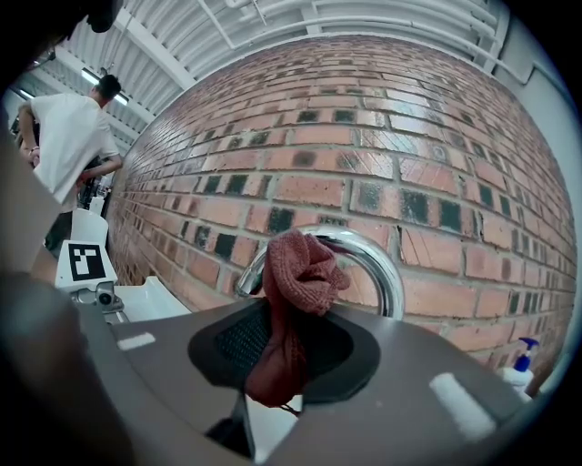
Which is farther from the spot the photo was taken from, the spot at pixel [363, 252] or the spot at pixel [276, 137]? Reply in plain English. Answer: The spot at pixel [276, 137] sits farther back.
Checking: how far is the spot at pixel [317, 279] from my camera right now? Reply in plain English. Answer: The depth is 8.0 cm.
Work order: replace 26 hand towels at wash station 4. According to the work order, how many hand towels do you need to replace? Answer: 26 hand towels
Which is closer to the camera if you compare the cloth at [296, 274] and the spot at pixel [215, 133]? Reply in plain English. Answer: The cloth at [296, 274] is closest.
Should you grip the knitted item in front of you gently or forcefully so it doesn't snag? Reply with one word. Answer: Gently
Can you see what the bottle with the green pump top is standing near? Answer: The bottle's pump top is blue, not green, and it stands near the brick wall.
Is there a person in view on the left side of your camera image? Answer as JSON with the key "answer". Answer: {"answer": "yes"}
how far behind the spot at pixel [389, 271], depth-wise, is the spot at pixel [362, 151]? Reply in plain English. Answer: Depth difference is 11.1 cm.
